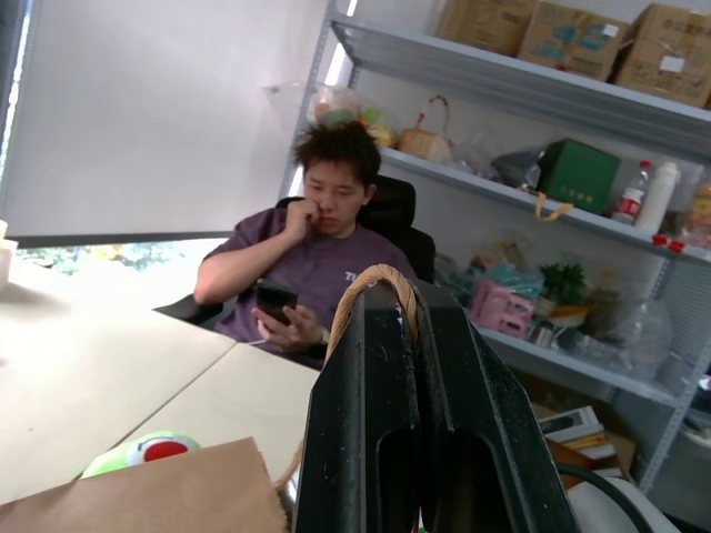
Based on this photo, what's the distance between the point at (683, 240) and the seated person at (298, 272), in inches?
About 49.5in.

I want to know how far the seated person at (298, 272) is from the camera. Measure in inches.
About 40.9in.

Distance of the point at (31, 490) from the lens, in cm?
About 30.5cm.

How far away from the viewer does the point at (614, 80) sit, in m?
About 1.344m.

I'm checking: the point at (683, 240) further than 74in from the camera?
Nope.

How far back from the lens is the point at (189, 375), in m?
About 0.525m.

